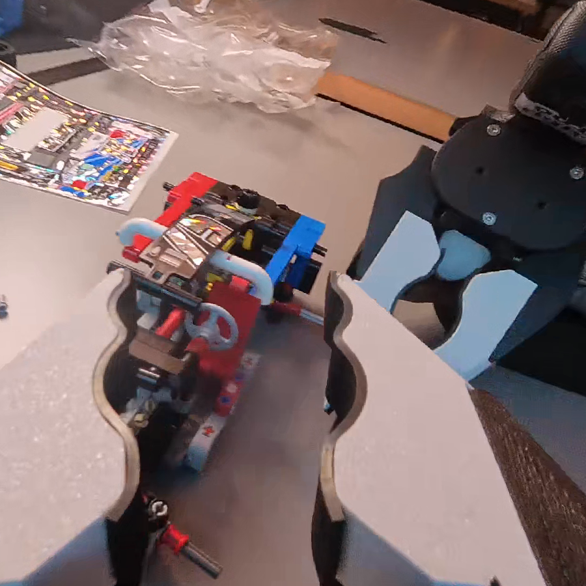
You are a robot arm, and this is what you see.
Query: Find out if the point at x=523, y=439 is farther than 0.04 m from the camera
Write 1 for yes and 0 for no.
Result: 1
Query: For this image, determine the depth of the point at x=191, y=354. A rough figure will do. Tell me briefly.
Result: Depth: 0.20 m.
Query: Nearer to camera: the point at x=43, y=448, or the point at x=210, y=287? Tell me briefly.
Result: the point at x=43, y=448
Query: By how much does the camera's distance to the point at x=91, y=184 exceed its distance to the point at x=30, y=310? A rough figure will do. Tell me briefly.
Result: By about 0.12 m.
Query: How far from the camera would you say the point at x=471, y=585 is? A rough figure will do. Answer in a sentence.
Result: I'd estimate 0.06 m.
Query: Let me check the distance from the point at x=43, y=448 to the point at x=523, y=439. A rough figure will do. Tell me briefly.
Result: roughly 0.07 m
